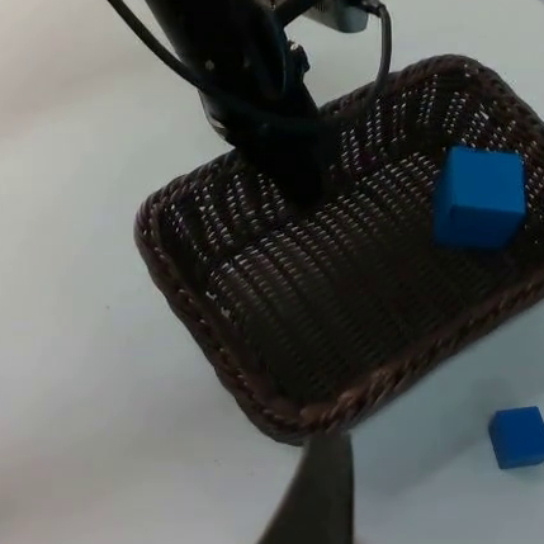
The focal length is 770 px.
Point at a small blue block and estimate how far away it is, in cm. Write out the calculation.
Position in the image: (519, 435)
Endpoints: (512, 408), (527, 466)
Span in the image = √((527 - 512)² + (466 - 408)²) = 60 px
Actual span ≈ 3.7 cm
Distance from the camera = focal length · actual span / span in the image = 770 · 3.7 / 60 = 47.5 cm
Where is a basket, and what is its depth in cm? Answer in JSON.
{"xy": [292, 419], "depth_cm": 43.8}
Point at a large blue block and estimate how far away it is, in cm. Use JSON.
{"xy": [479, 195], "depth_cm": 52.9}
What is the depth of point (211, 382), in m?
0.52
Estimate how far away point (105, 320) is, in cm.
54.1
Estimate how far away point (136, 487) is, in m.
0.48
